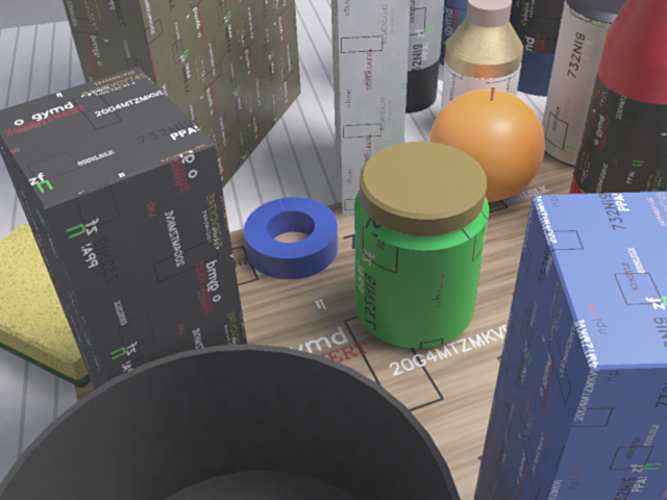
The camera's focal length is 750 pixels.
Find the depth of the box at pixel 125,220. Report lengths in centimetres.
27.1cm
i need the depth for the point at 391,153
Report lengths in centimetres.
40.7cm
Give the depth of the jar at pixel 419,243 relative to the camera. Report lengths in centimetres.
37.9cm
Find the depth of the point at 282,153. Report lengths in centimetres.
58.7cm
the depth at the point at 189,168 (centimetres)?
27.4cm
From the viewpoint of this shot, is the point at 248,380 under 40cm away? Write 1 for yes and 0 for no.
1
